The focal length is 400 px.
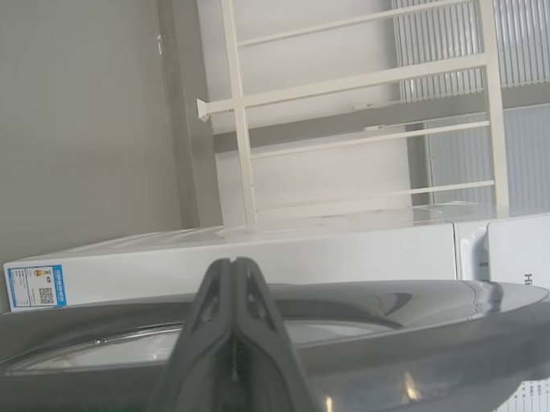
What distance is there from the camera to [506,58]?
108.4 centimetres

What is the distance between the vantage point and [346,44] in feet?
3.823

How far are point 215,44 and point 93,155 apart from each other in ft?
2.073

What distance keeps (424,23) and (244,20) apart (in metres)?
0.526

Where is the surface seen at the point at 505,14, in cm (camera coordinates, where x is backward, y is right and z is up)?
(-107.2, 61.3, 51.1)

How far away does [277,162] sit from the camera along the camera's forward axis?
126.8 cm

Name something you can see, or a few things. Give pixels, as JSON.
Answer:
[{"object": "door", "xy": [131, 368]}, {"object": "white rack", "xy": [358, 78]}]

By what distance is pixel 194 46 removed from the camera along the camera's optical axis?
4.096 ft

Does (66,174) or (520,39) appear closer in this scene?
(66,174)

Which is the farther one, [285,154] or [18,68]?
[285,154]

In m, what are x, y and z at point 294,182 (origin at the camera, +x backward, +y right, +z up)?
(-1.264, 0.059, 0.072)

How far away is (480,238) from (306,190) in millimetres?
808

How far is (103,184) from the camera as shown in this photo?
2.868 ft

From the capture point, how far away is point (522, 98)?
3.577 ft

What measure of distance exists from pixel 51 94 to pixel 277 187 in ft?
2.351

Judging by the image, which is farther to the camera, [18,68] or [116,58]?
[116,58]

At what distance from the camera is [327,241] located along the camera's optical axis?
19.68 inches

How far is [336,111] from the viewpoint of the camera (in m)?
1.201
